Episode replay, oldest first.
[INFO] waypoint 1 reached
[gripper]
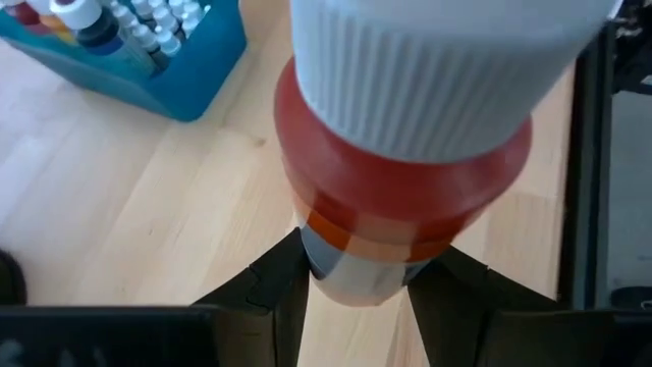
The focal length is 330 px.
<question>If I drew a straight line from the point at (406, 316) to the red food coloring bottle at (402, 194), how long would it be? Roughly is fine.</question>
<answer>197 millimetres</answer>
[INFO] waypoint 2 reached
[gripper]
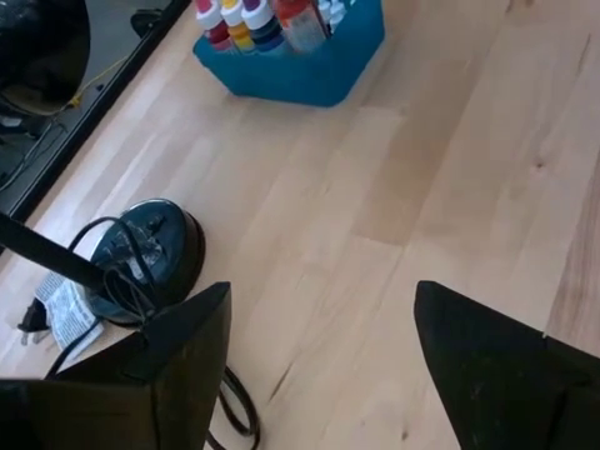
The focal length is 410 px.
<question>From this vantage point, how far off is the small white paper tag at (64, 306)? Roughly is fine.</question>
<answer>386 millimetres</answer>
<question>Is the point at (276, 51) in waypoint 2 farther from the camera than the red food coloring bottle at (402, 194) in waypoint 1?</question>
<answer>Yes</answer>
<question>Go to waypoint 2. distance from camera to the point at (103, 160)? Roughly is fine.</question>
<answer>541 millimetres</answer>
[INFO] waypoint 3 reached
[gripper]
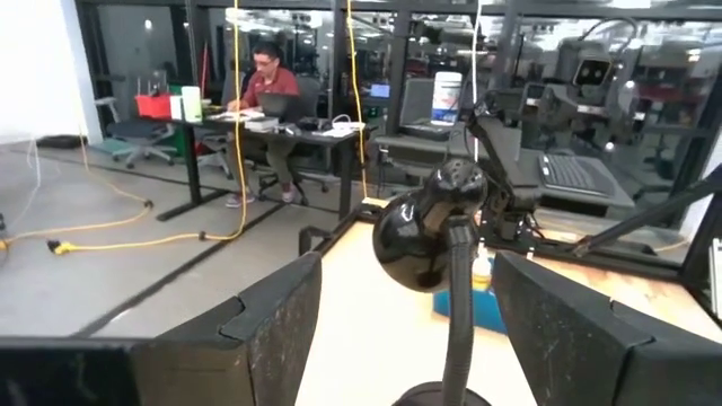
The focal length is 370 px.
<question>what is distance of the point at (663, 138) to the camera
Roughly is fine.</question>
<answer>3300 millimetres</answer>
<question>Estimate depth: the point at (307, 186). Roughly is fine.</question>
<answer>3464 millimetres</answer>
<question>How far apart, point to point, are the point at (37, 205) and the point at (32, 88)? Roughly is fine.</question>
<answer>1857 millimetres</answer>
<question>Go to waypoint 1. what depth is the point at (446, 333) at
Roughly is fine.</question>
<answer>75 millimetres</answer>
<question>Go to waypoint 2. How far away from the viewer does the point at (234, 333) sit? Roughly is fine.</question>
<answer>318 millimetres</answer>
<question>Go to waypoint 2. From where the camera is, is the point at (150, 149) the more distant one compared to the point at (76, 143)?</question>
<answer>No</answer>
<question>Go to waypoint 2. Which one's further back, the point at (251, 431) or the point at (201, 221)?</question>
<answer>The point at (201, 221)</answer>
